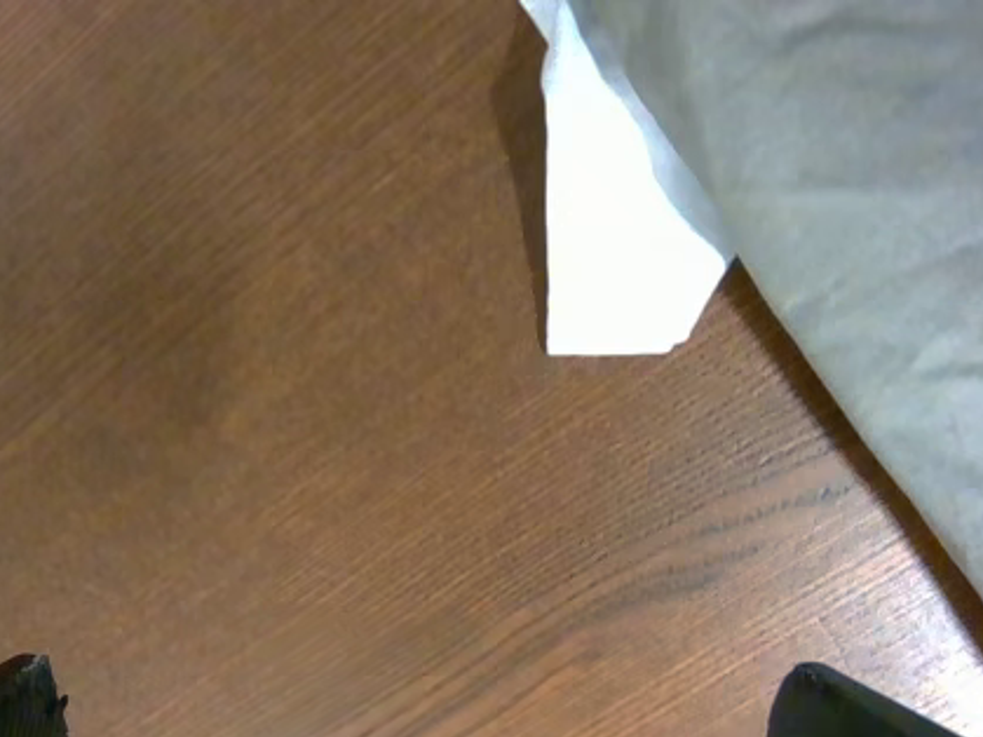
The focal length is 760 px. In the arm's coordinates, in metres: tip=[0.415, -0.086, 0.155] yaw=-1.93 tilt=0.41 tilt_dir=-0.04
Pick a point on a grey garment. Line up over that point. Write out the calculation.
Grey garment: at (925, 139)
Going straight down, the gripper lands at: (484, 506)
Offset right in the picture ≈ 0.121 m
Offset up in the picture ≈ 0.107 m
Picture right, in the arm's axes = (cos(yaw), sin(yaw)) = (cos(-1.93), sin(-1.93)) = (-0.352, -0.936)
Picture up, in the arm's axes = (-sin(yaw), cos(yaw)) = (0.936, -0.352)
Move = offset right * picture right + offset up * picture up = 0.121 * (-0.352, -0.936) + 0.107 * (0.936, -0.352) = (0.058, -0.151) m
New position = tip + move = (0.415, -0.086) + (0.058, -0.151) = (0.473, -0.237) m
Distance to move = sqrt(0.058^2 + (-0.151)^2) = 0.162 m
Already lined up (within 0.02 m)? 0.162 >= 0.02, so no
